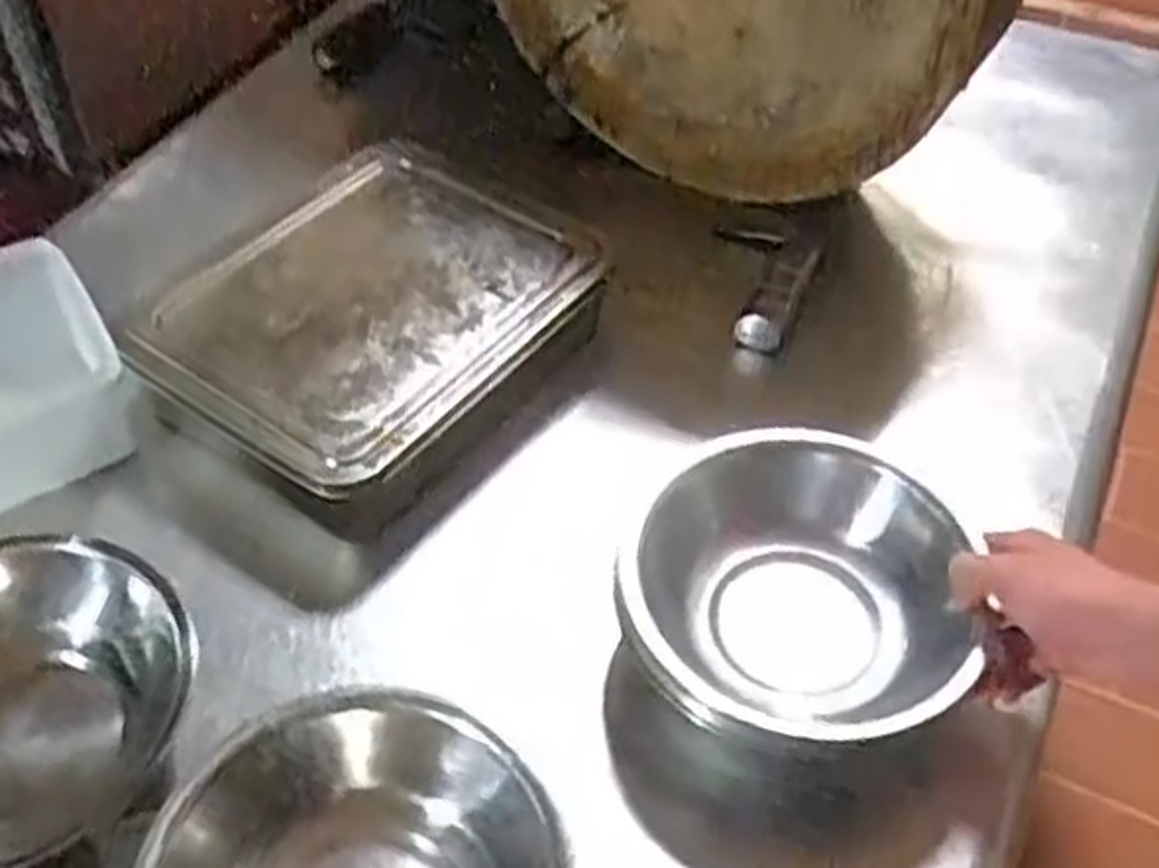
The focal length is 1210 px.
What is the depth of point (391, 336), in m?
0.767
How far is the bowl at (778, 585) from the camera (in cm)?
65.8
